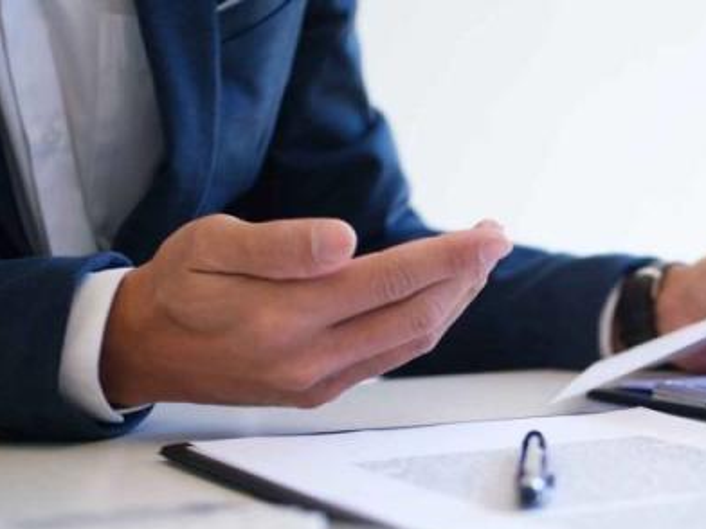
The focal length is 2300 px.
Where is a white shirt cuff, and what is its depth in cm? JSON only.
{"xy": [89, 346], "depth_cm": 109.1}
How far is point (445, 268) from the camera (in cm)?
104.1
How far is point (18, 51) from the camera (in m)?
1.44
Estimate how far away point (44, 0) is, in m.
1.48
